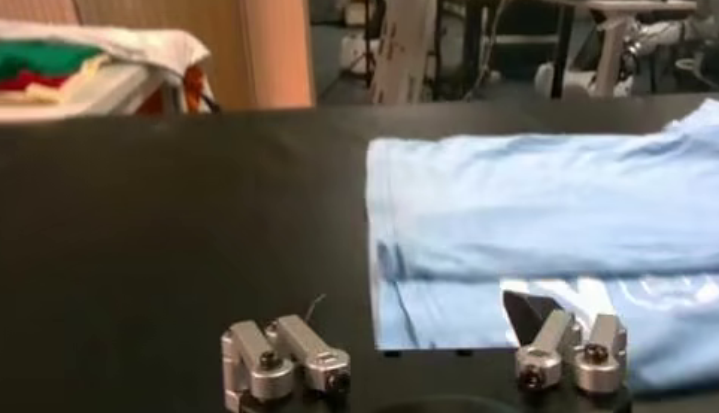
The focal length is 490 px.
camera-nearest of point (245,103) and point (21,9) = point (21,9)
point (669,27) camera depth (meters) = 1.84
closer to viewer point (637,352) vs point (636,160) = point (637,352)
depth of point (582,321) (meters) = 0.25
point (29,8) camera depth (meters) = 1.53
